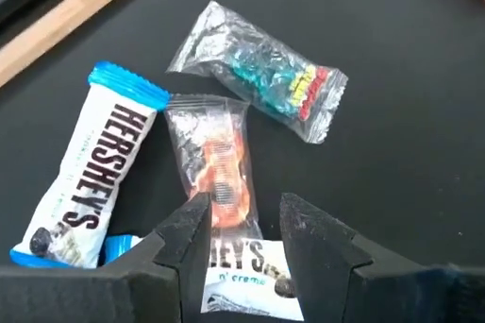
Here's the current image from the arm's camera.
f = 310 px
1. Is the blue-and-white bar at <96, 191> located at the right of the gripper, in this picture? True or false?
False.
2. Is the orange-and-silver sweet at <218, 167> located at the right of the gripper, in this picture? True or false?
False.
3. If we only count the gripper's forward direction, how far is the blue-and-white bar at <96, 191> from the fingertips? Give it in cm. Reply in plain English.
The forward distance from the fingertips along the approach axis to the blue-and-white bar at <96, 191> is 1.3 cm.
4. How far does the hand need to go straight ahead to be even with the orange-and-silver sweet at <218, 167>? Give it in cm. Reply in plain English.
Looking down the gripper's axis, the fingertips are behind the orange-and-silver sweet at <218, 167> by 2.7 cm.
